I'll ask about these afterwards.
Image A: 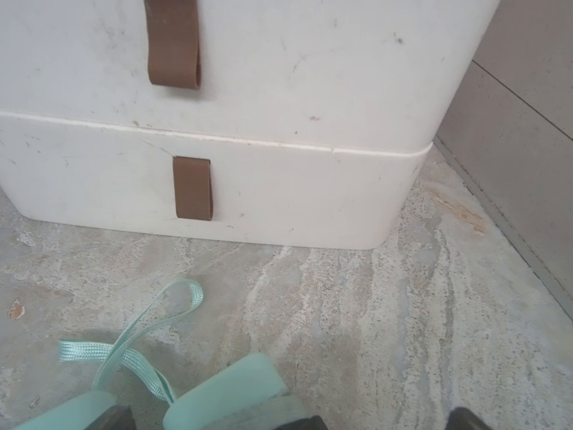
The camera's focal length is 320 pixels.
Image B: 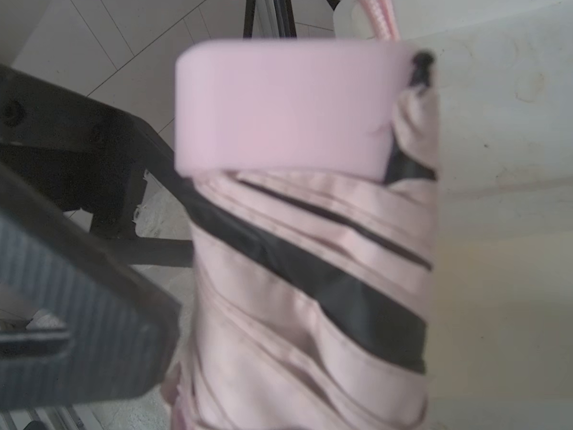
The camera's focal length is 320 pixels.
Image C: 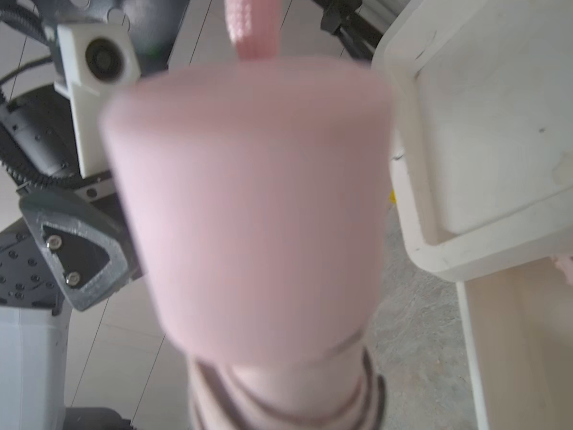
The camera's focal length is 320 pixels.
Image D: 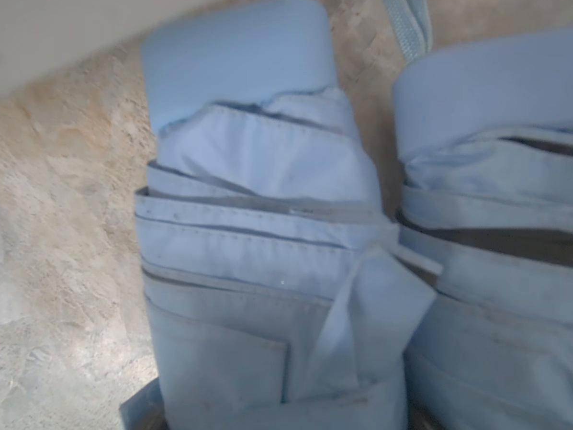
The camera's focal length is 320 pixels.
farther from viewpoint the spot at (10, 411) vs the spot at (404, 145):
spot at (10, 411)
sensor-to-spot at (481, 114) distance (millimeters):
81
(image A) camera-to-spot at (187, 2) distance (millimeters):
128
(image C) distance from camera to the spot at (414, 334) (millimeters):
485
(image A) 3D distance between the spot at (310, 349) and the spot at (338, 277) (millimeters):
53
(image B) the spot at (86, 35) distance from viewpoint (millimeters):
503
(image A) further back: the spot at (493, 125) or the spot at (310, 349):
spot at (493, 125)
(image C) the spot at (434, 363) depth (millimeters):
440
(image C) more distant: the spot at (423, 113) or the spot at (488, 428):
spot at (423, 113)
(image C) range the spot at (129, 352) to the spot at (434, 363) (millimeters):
613
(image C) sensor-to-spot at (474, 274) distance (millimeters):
182
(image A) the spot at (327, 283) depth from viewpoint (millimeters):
212
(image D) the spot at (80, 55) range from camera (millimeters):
114
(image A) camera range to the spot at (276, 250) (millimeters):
227
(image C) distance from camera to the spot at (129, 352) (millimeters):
692
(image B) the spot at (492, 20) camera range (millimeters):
282
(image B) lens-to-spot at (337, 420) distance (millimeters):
62
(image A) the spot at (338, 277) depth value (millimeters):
217
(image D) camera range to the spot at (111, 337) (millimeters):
115
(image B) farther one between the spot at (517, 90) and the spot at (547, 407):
spot at (517, 90)
